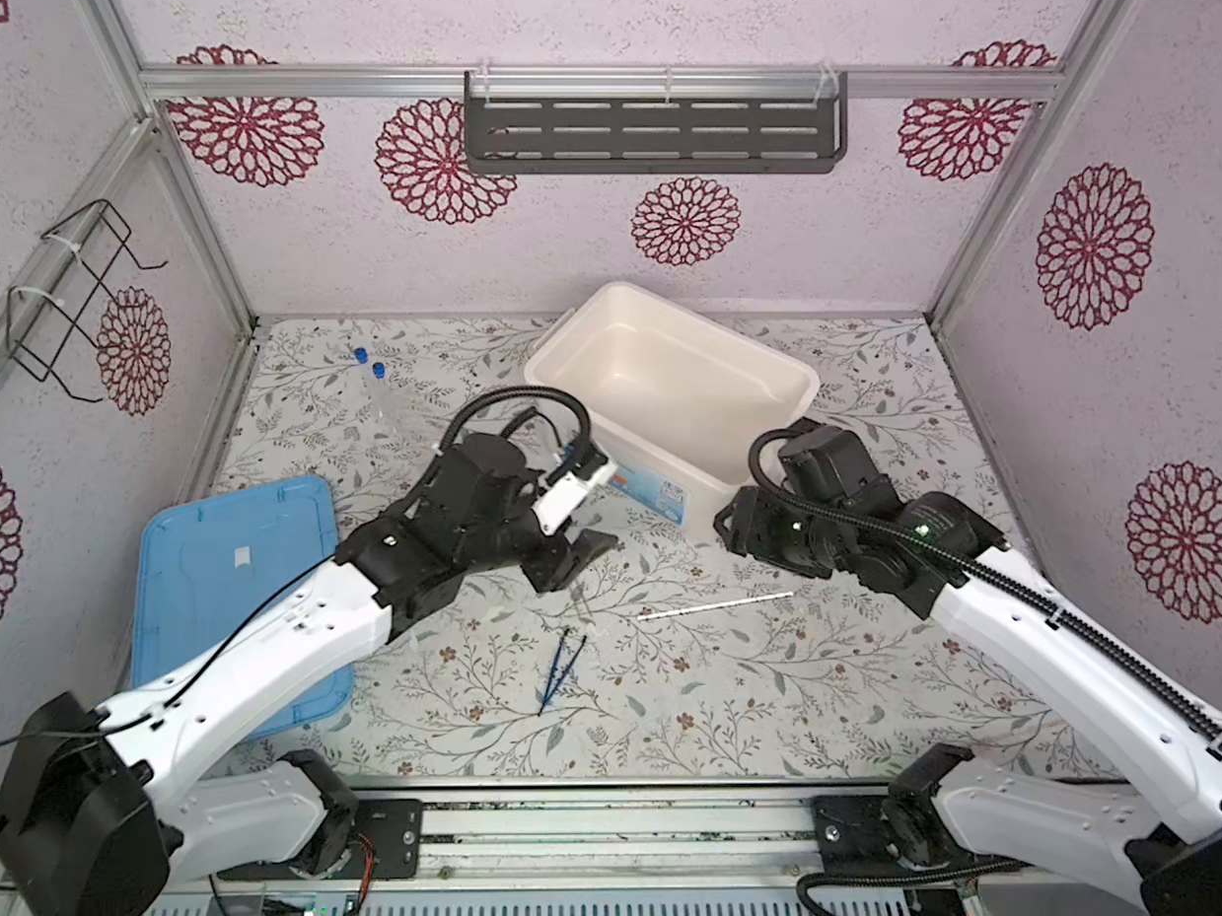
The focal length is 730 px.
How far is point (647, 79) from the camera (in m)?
0.94
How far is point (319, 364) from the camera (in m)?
1.18
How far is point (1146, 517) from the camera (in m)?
0.85
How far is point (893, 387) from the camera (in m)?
1.15
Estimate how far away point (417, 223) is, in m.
1.14
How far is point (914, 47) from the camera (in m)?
0.93
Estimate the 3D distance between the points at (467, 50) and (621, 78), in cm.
20.0
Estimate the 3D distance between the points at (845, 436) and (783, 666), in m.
0.41
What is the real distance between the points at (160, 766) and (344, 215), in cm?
86.6
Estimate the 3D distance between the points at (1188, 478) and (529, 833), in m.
0.81
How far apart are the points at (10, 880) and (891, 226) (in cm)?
137.6
